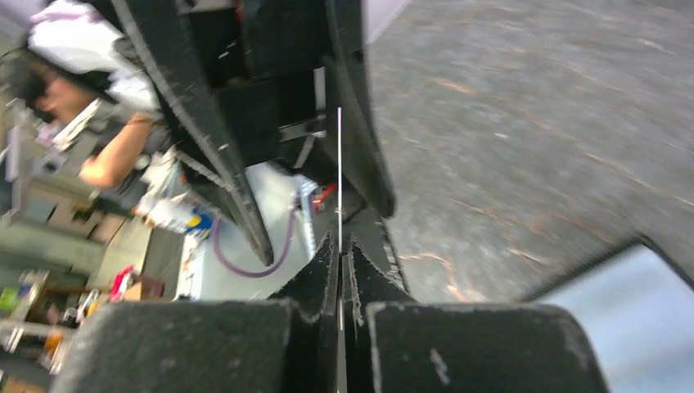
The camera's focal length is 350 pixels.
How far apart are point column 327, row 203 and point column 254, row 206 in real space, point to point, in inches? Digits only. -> 14.5
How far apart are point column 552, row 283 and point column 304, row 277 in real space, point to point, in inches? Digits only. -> 9.8
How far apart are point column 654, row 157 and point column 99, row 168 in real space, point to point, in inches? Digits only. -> 53.9
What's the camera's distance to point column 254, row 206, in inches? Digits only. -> 5.9
